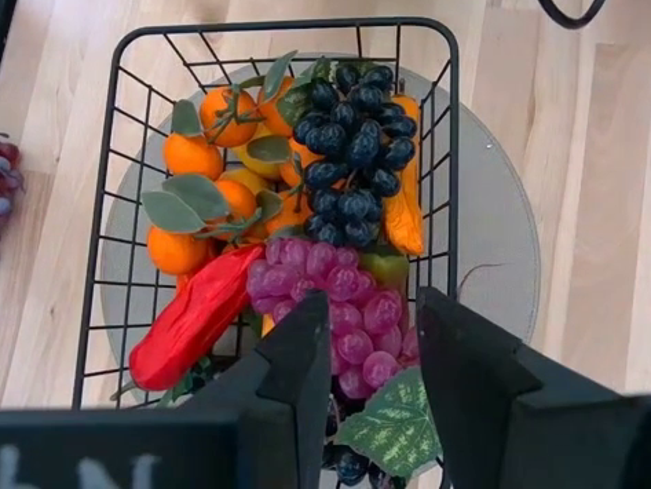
### Express the red pepper's location in a fingertip-centered frame whose axes match the camera (x forward, y right, z up). Units: inches.
(7.3, -4.1, -1.6)

